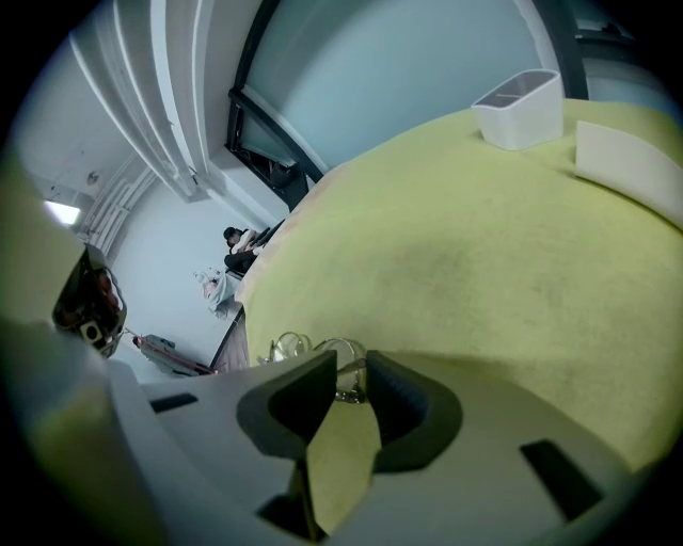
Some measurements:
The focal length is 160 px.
need distance the green cloth @ (481,245) to point (431,213)
Measure in cm. Answer: Approx. 7 cm
need distance point (236,208) to point (365,294)
Measure in cm. Answer: Approx. 271 cm
need distance point (252,149) to point (415,300)
Measure in cm. Answer: Approx. 238 cm
need distance point (321,141) to point (409,302)
Measure in cm. Answer: Approx. 137 cm
Next: the green cloth @ (481,245) or point (365,294), which is closer to the camera? Answer: The green cloth @ (481,245)
i need the depth for point (252,149)
Measure in cm. Answer: Approx. 154 cm
What depth does the camera see point (236,208) at (cm)? Answer: Approx. 207 cm
